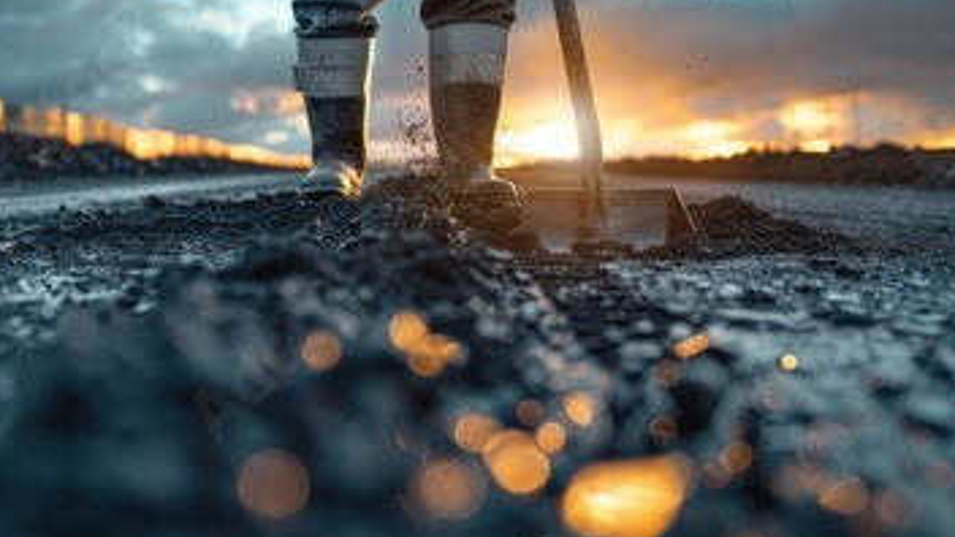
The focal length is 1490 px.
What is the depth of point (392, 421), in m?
1.534
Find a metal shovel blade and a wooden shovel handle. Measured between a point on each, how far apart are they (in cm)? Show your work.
Metal shovel blade: at (614, 226), depth ≈ 296.5 cm
Wooden shovel handle: at (573, 50), depth ≈ 308.0 cm
Difference across the image ≈ 37.1 cm
Depth difference = 308.0 − 296.5 = 11.5 cm
Straight-line distance = √(difference across the image² + depth difference²) = √(37.1² + 11.5²) = 38.8 cm
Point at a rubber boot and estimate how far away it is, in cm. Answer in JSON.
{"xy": [468, 107], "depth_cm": 324.1}
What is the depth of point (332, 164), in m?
3.258
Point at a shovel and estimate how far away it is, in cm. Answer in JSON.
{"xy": [590, 191], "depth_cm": 300.6}
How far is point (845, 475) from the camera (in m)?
1.505
